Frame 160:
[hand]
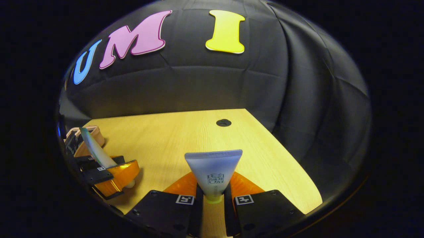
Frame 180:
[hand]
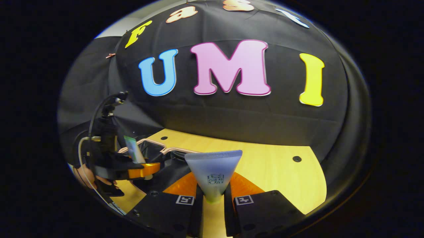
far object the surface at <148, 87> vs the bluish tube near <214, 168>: surface at <148, 87>
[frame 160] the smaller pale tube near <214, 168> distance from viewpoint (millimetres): 79
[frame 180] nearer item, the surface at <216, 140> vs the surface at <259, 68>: surface at <259, 68>
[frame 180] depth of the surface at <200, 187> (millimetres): 87
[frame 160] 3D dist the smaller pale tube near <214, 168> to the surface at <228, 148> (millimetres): 183
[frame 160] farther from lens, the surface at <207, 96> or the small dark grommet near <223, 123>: surface at <207, 96>
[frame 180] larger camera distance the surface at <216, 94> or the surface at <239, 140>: surface at <239, 140>
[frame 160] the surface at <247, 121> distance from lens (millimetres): 386
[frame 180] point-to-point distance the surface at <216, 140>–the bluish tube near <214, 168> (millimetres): 589
